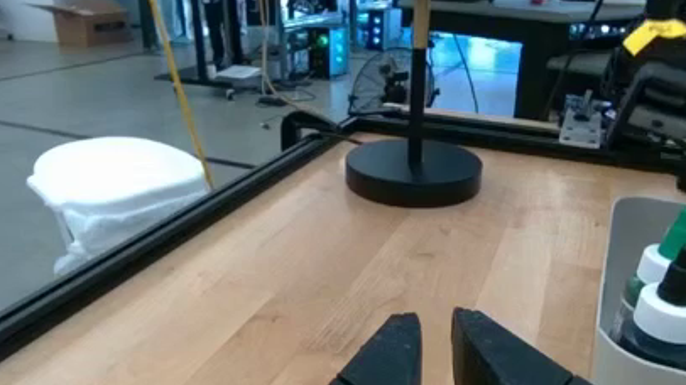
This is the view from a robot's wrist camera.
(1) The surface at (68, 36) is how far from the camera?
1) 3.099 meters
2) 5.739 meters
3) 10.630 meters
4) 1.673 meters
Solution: 2
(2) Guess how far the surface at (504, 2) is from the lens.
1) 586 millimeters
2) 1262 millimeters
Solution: 2
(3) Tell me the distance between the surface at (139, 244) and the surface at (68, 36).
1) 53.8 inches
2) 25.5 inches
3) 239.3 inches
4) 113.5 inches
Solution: 3
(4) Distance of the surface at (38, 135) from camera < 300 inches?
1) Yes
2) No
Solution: 1
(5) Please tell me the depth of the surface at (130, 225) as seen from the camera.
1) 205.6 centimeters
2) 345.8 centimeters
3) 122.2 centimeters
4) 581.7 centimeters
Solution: 3
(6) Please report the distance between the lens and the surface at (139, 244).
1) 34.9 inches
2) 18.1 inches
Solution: 2
